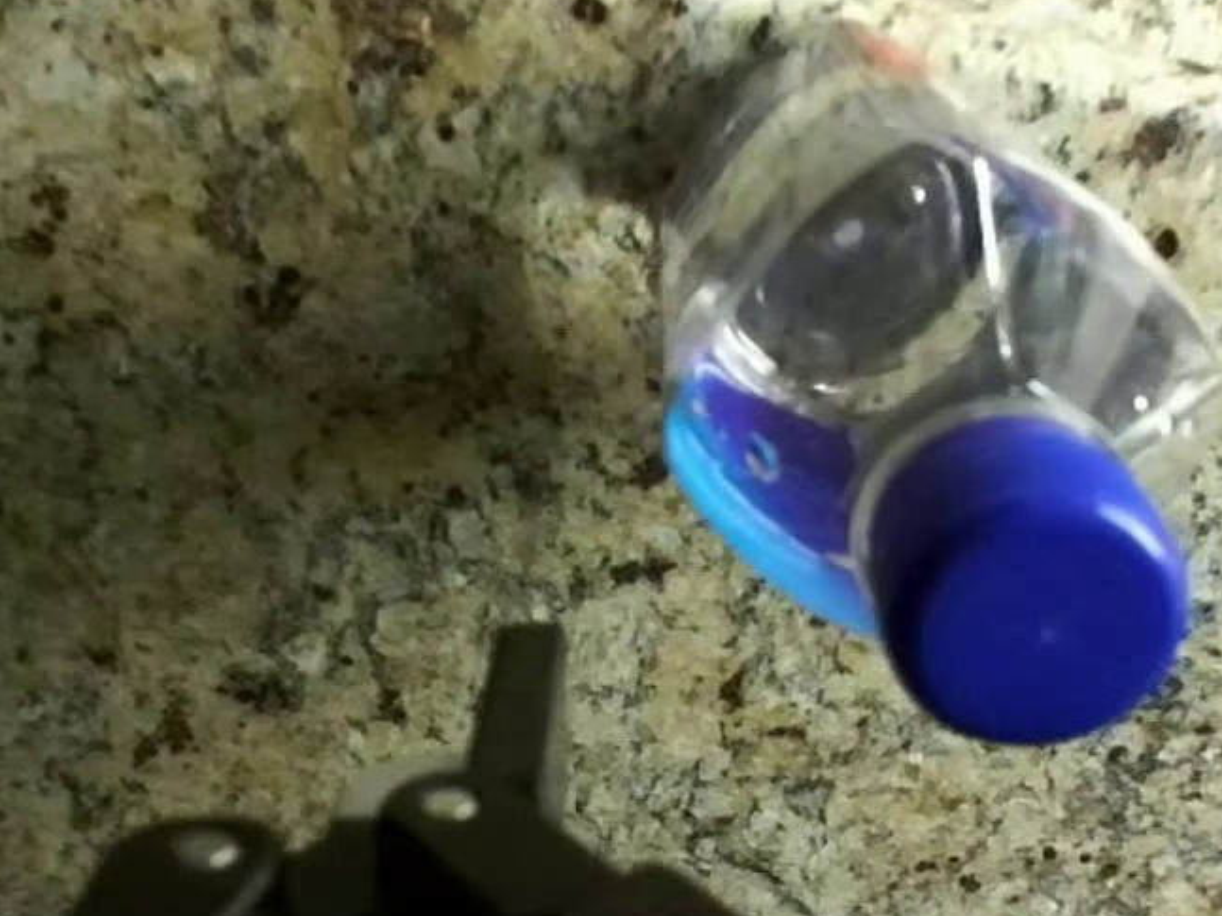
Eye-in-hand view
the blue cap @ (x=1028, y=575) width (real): 2.9cm
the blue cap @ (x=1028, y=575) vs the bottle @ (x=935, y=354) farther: The bottle
